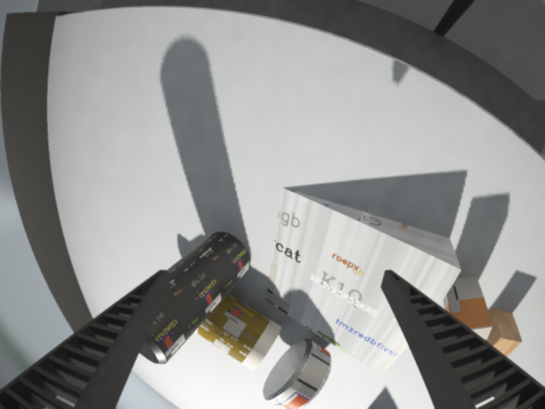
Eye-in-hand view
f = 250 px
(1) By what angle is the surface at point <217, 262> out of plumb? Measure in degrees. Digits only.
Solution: 0
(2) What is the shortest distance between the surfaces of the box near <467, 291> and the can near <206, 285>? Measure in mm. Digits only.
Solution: 180
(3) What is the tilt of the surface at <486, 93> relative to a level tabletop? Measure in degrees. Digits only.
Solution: 0
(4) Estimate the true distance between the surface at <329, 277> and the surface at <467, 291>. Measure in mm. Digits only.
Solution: 116
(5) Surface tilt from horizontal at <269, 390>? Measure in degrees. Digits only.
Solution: 89
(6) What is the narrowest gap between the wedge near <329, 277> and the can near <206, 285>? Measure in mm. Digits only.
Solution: 20
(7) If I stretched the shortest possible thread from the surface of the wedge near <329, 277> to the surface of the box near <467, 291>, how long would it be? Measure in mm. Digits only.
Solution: 13
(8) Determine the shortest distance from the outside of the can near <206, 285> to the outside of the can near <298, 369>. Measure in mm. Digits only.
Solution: 97
